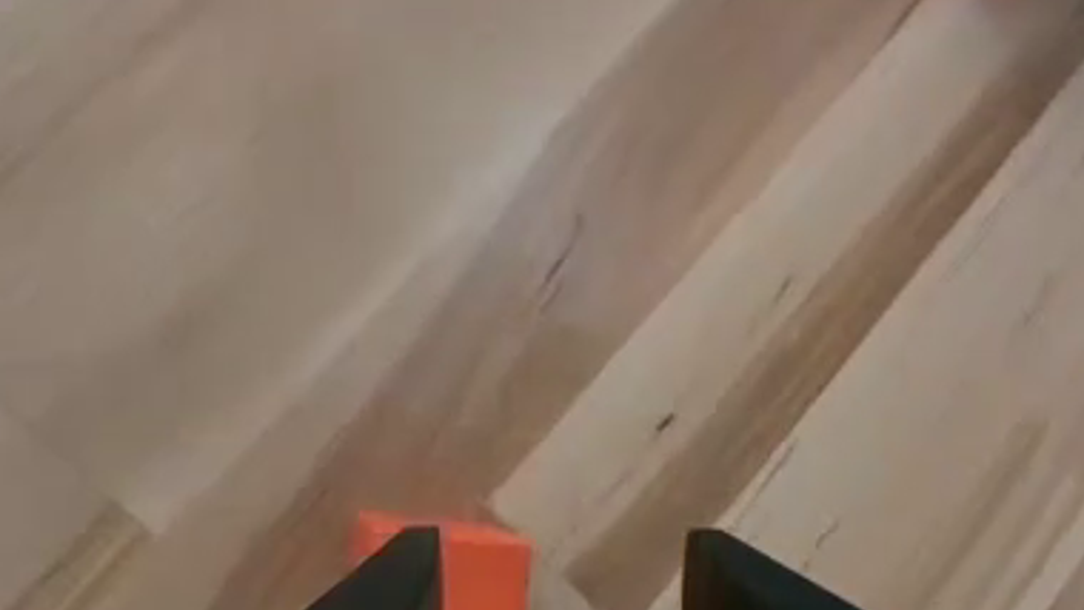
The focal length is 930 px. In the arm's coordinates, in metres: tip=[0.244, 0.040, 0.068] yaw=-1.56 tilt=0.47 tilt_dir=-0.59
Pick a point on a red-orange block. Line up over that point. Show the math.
Red-orange block: pixel (486, 554)
Spot straight below the gripper: (468, 532)
Gap right in the picture ≈ 0.004 m
Gap up in the picture ≈ -0.004 m
Picture right, in the arm's axes = (cos(yaw), sin(yaw)) = (cos(-1.56), sin(-1.56)) = (0.011, -1.000)
Picture up, in the arm's axes = (-sin(yaw), cos(yaw)) = (1.000, 0.011)
Move = gap right * picture right + gap up * picture up = 0.004 * (0.011, -1.000) + (-0.004) * (1.000, 0.011) = (-0.004, -0.004) m
New position = tip + move = (0.244, 0.040) + (-0.004, -0.004) = (0.240, 0.036) m
Length of the move = sqrt((-0.004)^2 + (-0.004)^2) = 0.006 m
Lined up to begin with (within 0.02 m)? 0.006 < 0.02, so yes
